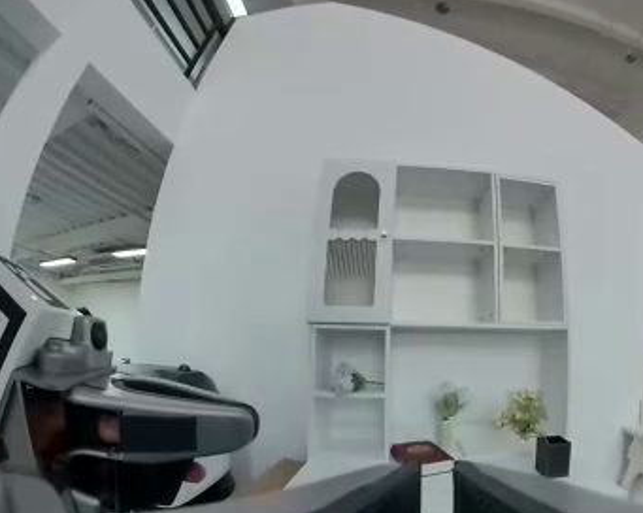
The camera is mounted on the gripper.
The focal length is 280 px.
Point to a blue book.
I'd need a view that shows the blue book, and this one doesn't.
